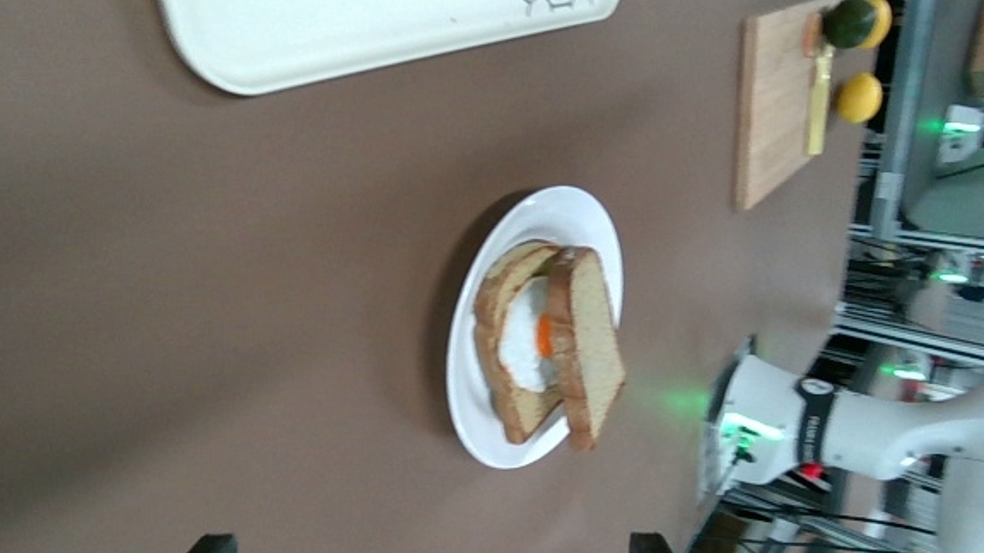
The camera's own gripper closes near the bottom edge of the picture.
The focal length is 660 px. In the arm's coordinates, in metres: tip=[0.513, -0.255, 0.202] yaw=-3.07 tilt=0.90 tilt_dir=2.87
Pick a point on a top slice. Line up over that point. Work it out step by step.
Top slice: at (583, 345)
Spot straight below the gripper: (95, 337)
Gap right in the picture ≈ 0.300 m
Gap up in the picture ≈ -0.092 m
Picture right, in the arm's axes = (cos(yaw), sin(yaw)) = (cos(-3.07), sin(-3.07)) = (-0.997, -0.072)
Picture up, in the arm's axes = (-sin(yaw), cos(yaw)) = (0.072, -0.997)
Move = gap right × picture right + gap up × picture up = 0.300 × (-0.997, -0.072) + (-0.092) × (0.072, -0.997) = (-0.306, 0.070) m
New position = tip + move = (0.513, -0.255) + (-0.306, 0.070) = (0.207, -0.185) m
Length of the move = √((-0.306)² + 0.070²) = 0.314 m
Lined up before the move (within 0.02 m)? 0.314 ≥ 0.02, so no
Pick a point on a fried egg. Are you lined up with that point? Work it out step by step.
Fried egg: at (527, 345)
Spot straight below the gripper: (95, 337)
Gap right in the picture ≈ 0.273 m
Gap up in the picture ≈ -0.091 m
Picture right, in the arm's axes = (cos(yaw), sin(yaw)) = (cos(-3.07), sin(-3.07)) = (-0.997, -0.072)
Picture up, in the arm's axes = (-sin(yaw), cos(yaw)) = (0.072, -0.997)
Move = gap right × picture right + gap up × picture up = 0.273 × (-0.997, -0.072) + (-0.091) × (0.072, -0.997) = (-0.279, 0.071) m
New position = tip + move = (0.513, -0.255) + (-0.279, 0.071) = (0.234, -0.184) m
Length of the move = √((-0.279)² + 0.071²) = 0.288 m
Lined up (within 0.02 m)? 0.288 ≥ 0.02, so no
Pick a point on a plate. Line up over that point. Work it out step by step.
Plate: at (503, 448)
Spot straight below the gripper: (95, 337)
Gap right in the picture ≈ 0.254 m
Gap up in the picture ≈ -0.174 m
Picture right, in the arm's axes = (cos(yaw), sin(yaw)) = (cos(-3.07), sin(-3.07)) = (-0.997, -0.072)
Picture up, in the arm's axes = (-sin(yaw), cos(yaw)) = (0.072, -0.997)
Move = gap right × picture right + gap up × picture up = 0.254 × (-0.997, -0.072) + (-0.174) × (0.072, -0.997) = (-0.266, 0.155) m
New position = tip + move = (0.513, -0.255) + (-0.266, 0.155) = (0.247, -0.100) m
Length of the move = √((-0.266)² + 0.155²) = 0.308 m
Lined up before the move (within 0.02 m)? 0.308 ≥ 0.02, so no
